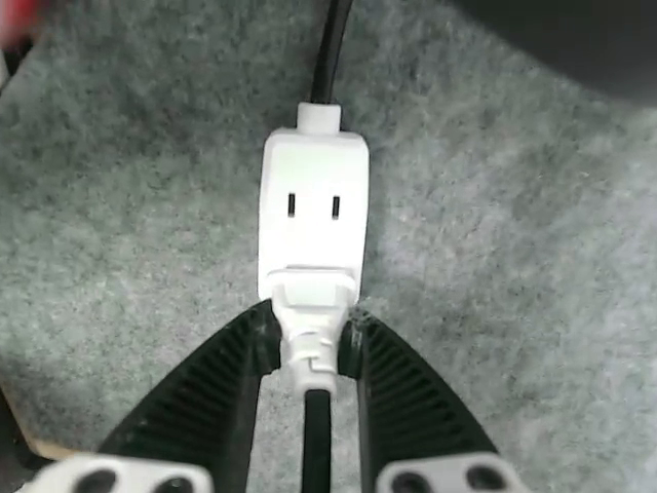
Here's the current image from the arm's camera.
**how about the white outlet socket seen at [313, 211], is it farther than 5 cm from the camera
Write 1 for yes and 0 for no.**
1

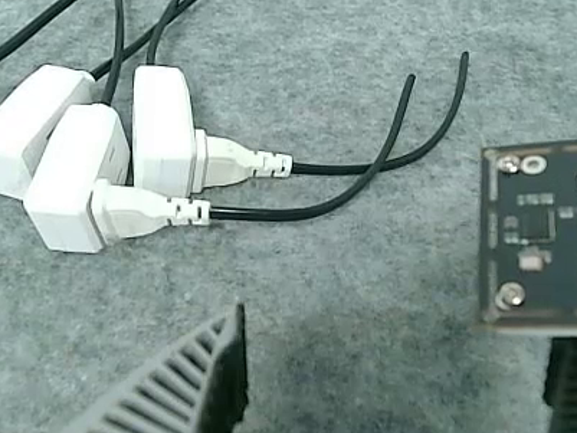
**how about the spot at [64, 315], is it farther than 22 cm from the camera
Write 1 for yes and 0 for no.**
0

